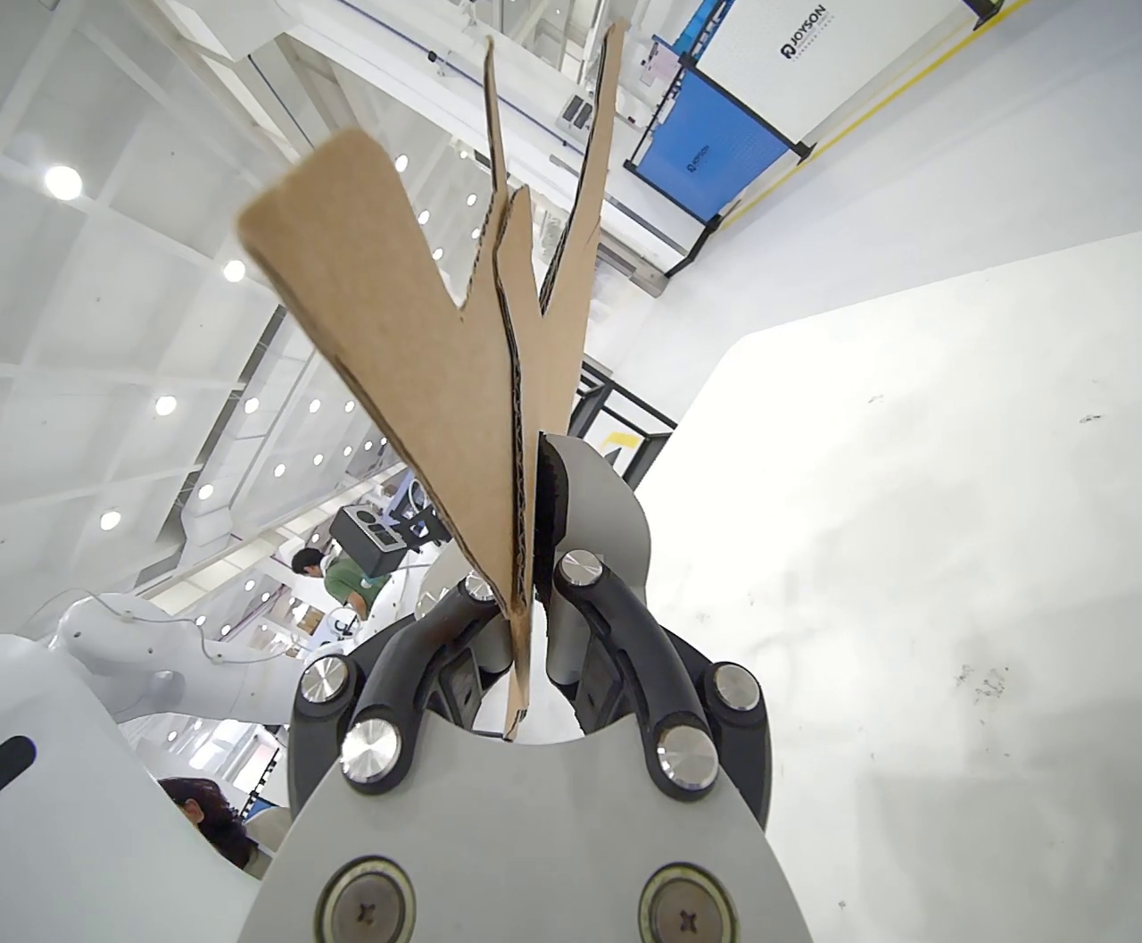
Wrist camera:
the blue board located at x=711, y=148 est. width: 0.8 metres.
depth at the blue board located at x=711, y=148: 3.1 metres.
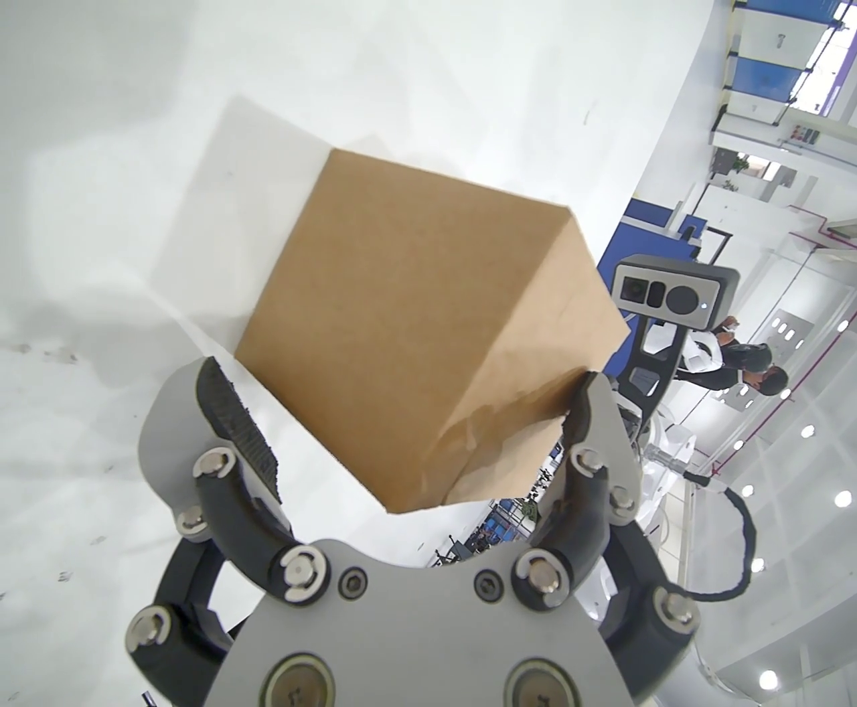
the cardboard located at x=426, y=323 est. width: 0.1 metres.
